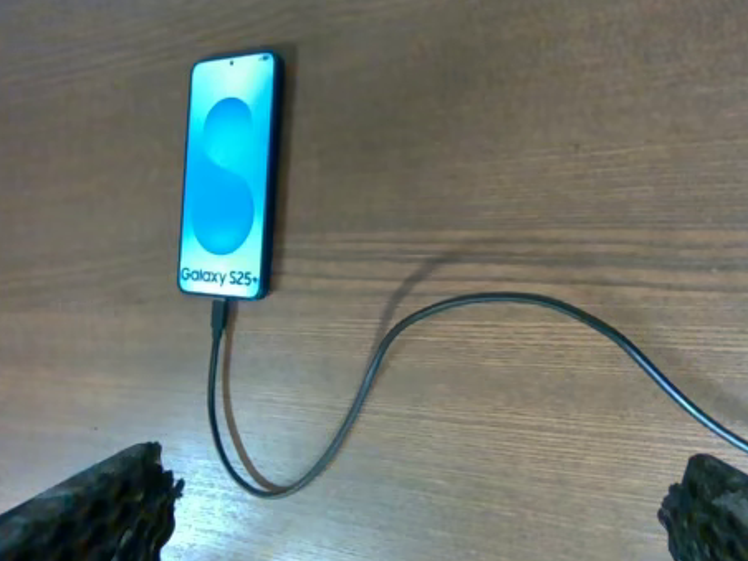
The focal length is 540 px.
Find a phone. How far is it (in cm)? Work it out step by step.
Pixel: (235, 81)
Edges: (222, 295), (238, 56)
Size in pixels = √((238 − 222)² + (295 − 56)²) = 240 px
Physical size ≈ 15.7 cm
Distance = focal length × physical size ÷ size in pixels = 540 × 15.7 ÷ 240 = 35.3 cm
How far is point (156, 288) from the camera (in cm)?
38.7
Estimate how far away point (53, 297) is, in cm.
43.3
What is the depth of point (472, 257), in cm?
29.3
